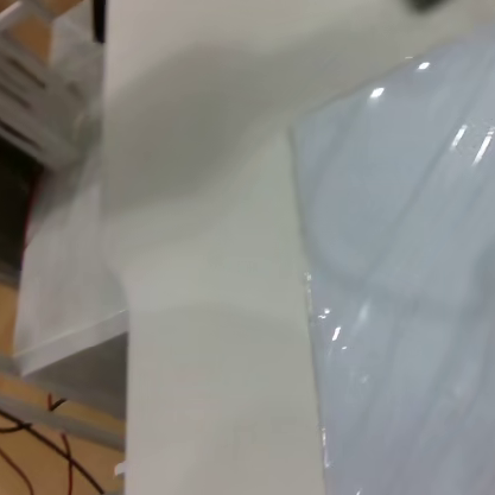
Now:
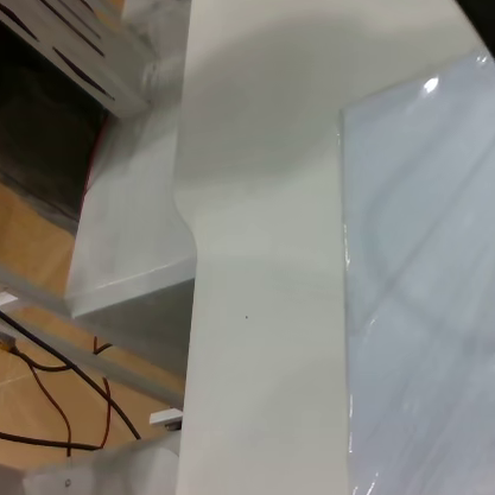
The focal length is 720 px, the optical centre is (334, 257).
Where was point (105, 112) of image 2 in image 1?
[38, 165]
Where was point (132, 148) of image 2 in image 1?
[69, 199]
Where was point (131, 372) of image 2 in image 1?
[89, 425]
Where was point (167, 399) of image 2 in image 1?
hidden
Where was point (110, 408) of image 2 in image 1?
[71, 465]
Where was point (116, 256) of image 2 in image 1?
[62, 310]
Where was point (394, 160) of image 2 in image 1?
[314, 196]
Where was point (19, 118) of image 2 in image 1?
out of view
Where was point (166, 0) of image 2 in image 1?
[92, 47]
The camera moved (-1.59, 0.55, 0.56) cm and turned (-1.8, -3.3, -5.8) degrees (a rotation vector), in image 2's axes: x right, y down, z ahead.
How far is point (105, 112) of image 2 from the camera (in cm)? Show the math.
In image 1: (38, 165)
Lens distortion: small
Corrected for the turn = (38, 165) rotated by (1.8, 3.3, 5.8) degrees = (96, 117)
Parallax in x = 96 - 105 = -9 px, too small to triangulate
Estimated depth ≈ 117.9 cm
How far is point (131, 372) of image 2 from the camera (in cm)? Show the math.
In image 1: (89, 425)
Lens distortion: small
Corrected for the turn = (89, 425) rotated by (1.8, 3.3, 5.8) degrees = (122, 376)
Parallax in x = 122 - 131 = -9 px, too small to triangulate
Estimated depth ≈ 120.5 cm
